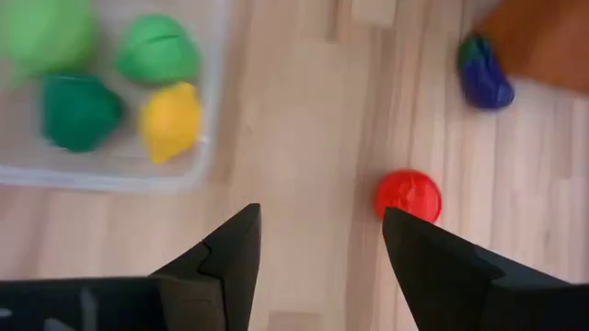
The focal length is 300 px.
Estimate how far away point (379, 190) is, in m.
0.26
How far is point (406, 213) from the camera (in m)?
0.10
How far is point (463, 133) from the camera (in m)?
0.30
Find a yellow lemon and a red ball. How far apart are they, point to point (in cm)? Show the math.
Yellow lemon: pixel (170, 113), depth ~ 20.9 cm
Red ball: pixel (408, 191), depth ~ 24.2 cm
Offset in the image plane ~ 18.7 cm
Depth offset = 24.2 - 20.9 = 3.3 cm
Distance = sqrt(offset in the image plane**2 + depth offset**2) = sqrt(18.7**2 + 3.3**2) = 19.0 cm
